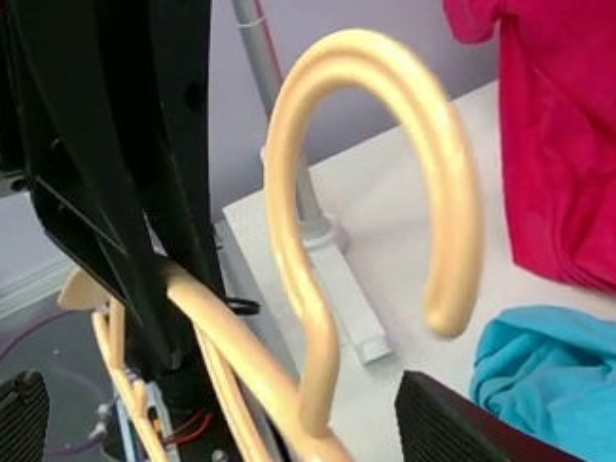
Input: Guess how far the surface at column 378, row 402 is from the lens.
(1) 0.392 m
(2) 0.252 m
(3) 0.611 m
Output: (3)
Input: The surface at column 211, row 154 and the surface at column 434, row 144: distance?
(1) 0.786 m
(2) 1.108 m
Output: (1)
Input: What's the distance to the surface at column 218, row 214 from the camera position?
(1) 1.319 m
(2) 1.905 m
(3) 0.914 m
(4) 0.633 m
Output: (3)
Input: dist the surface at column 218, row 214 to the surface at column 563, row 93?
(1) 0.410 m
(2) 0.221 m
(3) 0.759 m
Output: (1)
